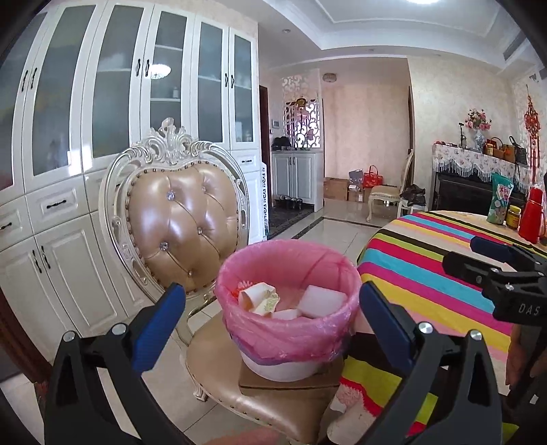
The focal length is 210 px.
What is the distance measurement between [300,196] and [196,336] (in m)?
3.076

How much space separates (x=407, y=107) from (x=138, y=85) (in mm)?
4135

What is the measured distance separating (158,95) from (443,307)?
62.03 inches

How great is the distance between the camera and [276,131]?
3409 millimetres

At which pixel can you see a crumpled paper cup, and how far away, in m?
(258,296), 0.326 m

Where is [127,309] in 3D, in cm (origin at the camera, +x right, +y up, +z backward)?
(-94.5, -54.4, -104.8)

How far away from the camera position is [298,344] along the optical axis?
0.241m

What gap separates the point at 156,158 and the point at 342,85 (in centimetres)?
429.5

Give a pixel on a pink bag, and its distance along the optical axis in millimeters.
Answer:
(291, 328), 236 millimeters

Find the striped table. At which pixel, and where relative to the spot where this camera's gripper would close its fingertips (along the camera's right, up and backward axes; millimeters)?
[427, 274], offset (329, -68, -219)

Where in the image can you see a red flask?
(532, 219)

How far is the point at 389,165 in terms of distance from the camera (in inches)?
138.71

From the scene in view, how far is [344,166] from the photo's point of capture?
409.7cm

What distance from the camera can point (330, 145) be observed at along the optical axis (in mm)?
4134

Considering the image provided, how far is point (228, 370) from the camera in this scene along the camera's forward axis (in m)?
0.444

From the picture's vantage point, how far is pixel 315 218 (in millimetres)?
3085

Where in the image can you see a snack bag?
[500, 198]

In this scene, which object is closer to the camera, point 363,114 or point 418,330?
point 418,330

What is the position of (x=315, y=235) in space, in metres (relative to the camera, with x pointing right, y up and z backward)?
(0.510, -0.120, -2.507)

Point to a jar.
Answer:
(513, 217)

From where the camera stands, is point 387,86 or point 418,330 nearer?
point 418,330

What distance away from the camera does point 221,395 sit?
1.302 feet
